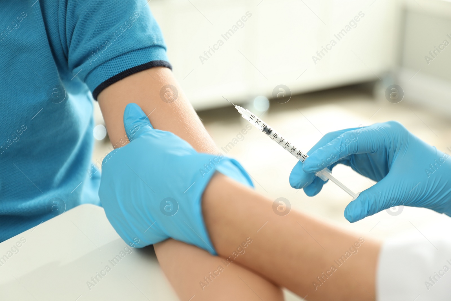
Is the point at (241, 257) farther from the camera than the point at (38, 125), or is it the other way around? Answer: point at (38, 125)
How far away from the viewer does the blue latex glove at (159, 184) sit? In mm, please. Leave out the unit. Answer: 467
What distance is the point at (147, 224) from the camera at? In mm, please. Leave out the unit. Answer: 475
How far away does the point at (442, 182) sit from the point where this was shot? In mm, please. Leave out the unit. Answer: 517
